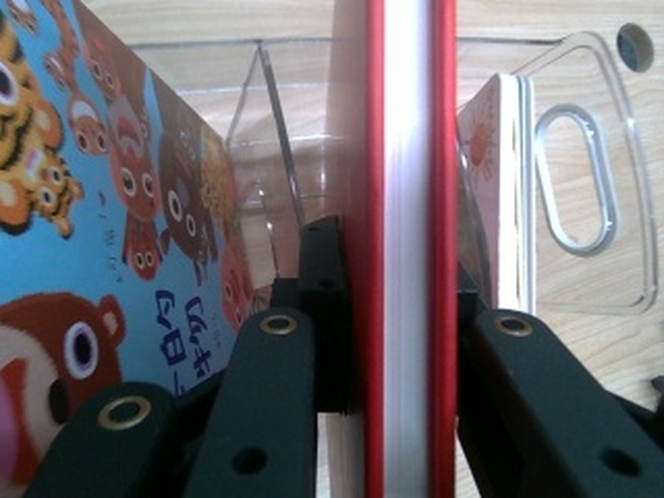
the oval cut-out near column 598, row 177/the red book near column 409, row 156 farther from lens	the oval cut-out
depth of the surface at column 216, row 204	239 millimeters
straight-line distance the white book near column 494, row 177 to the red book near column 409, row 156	157 millimeters
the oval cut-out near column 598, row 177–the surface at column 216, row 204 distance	194 millimeters
